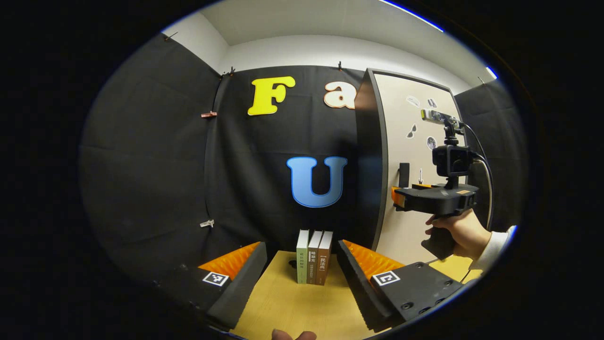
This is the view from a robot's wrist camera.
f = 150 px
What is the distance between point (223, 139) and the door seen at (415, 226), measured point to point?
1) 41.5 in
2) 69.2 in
1) 41.5 in
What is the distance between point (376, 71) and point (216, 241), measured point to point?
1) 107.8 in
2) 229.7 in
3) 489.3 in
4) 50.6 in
4) 50.6 in
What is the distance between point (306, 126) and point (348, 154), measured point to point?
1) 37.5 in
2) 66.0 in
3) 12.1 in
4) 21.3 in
3) 12.1 in
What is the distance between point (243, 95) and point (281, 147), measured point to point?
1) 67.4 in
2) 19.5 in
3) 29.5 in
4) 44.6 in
2) 19.5 in
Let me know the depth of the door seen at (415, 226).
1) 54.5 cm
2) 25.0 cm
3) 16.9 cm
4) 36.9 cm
4) 36.9 cm
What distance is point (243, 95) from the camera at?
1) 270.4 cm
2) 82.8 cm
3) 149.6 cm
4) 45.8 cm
2) 82.8 cm
